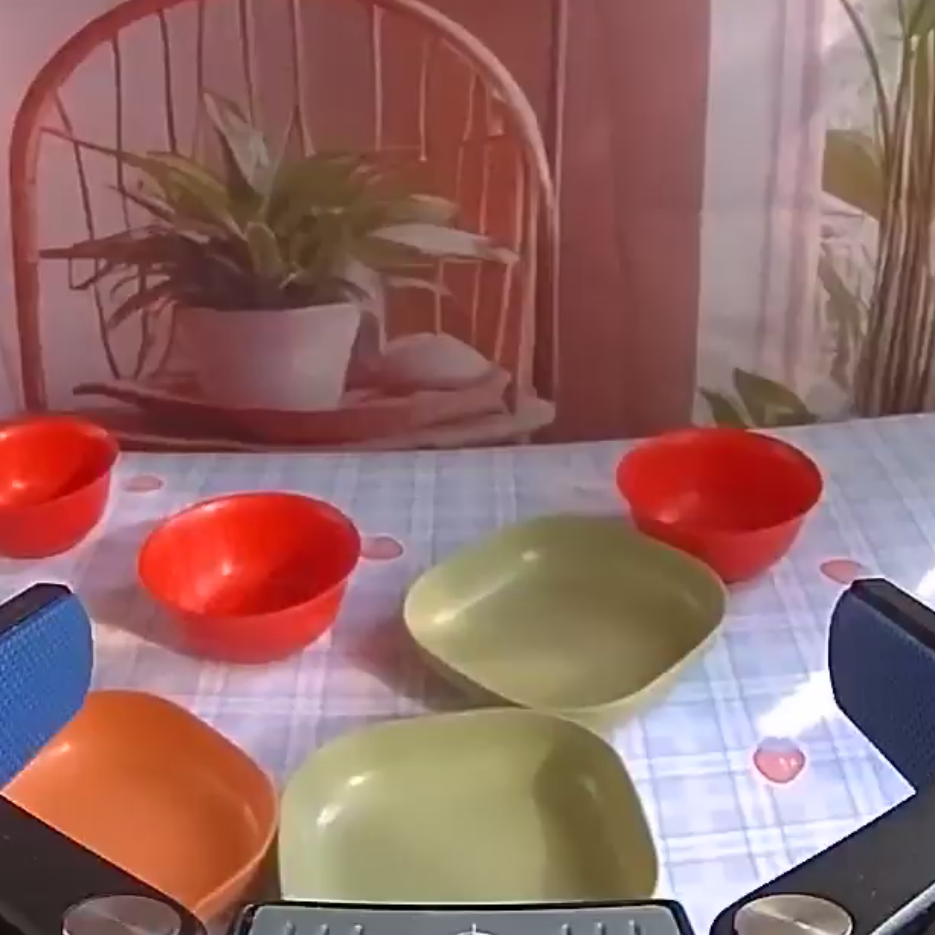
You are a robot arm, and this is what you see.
Prompt: Were the photo reflected across its horizontal midline, where would the red bowl near column 253, row 568 end up, left or right?
Response: Left

Prompt: If I add a logo on one half, which half keeps it off the red bowl near column 253, row 568, right or left?
Response: Right

